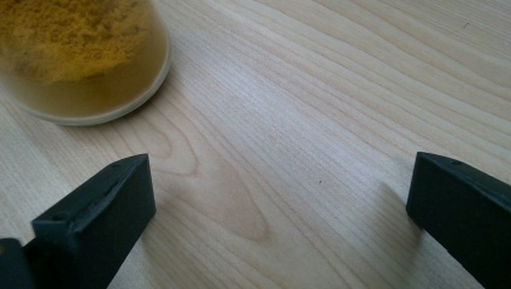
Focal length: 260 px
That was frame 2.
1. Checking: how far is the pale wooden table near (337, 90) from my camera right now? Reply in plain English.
The pale wooden table near (337, 90) appears at a camera distance of 12.6 cm.
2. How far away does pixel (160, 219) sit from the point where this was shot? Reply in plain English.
From where the picture was taken, pixel (160, 219) is about 10.2 cm away.
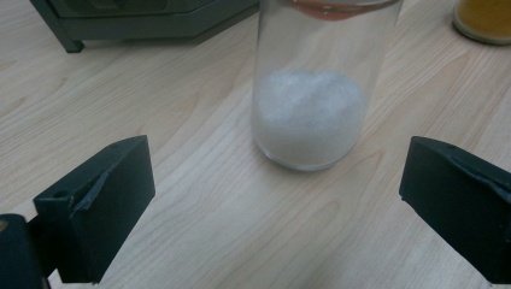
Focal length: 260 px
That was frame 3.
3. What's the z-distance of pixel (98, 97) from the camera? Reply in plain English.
Pixel (98, 97) has a depth from the camera of 22.4 cm.
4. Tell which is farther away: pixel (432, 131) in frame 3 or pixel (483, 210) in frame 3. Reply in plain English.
Comparing pixel (432, 131) in frame 3 with pixel (483, 210) in frame 3, the object at greater depth is pixel (432, 131) in frame 3.
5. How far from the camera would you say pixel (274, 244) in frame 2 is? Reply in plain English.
The range from the camera to pixel (274, 244) in frame 2 is 9.7 cm.
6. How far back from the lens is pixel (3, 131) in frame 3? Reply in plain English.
The distance between the lens and pixel (3, 131) in frame 3 is 20.3 cm.
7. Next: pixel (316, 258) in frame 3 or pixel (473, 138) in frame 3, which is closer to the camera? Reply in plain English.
Pixel (316, 258) in frame 3 and pixel (473, 138) in frame 3 differ in depth, and the closer of them is pixel (316, 258) in frame 3.
